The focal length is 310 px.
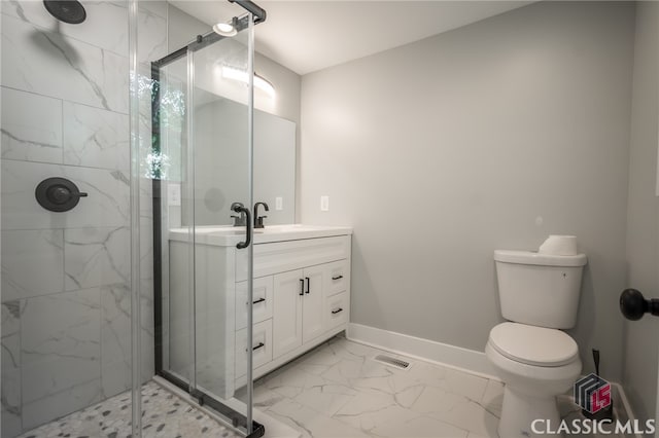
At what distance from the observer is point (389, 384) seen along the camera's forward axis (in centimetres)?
183

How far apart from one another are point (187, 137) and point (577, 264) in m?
2.12

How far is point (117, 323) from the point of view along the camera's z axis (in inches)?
57.1

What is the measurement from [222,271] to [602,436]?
1.92m

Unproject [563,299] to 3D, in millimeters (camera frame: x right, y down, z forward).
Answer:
(1210, 417, 1598)

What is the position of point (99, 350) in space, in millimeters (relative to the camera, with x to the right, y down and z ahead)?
(-1059, 604, 1424)

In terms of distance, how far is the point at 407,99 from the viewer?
2.21 metres

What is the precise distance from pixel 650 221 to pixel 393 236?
1.32 meters

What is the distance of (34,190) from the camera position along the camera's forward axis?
1249mm

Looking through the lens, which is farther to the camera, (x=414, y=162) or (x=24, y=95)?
(x=414, y=162)

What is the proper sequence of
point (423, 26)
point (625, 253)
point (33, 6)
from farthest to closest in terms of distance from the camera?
1. point (423, 26)
2. point (625, 253)
3. point (33, 6)

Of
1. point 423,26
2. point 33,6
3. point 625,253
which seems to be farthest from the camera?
point 423,26

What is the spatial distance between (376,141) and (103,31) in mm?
1689

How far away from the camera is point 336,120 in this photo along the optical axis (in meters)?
2.53

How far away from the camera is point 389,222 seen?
7.50 ft

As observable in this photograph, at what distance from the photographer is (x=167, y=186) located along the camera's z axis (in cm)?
164

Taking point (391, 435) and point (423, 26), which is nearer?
point (391, 435)

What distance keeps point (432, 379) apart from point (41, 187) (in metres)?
2.20

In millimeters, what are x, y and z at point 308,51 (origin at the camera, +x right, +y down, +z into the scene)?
(-159, -1259, 2328)

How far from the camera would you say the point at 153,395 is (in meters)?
1.58

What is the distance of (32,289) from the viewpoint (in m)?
1.25

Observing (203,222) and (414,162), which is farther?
(414,162)

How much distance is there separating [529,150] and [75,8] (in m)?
2.38
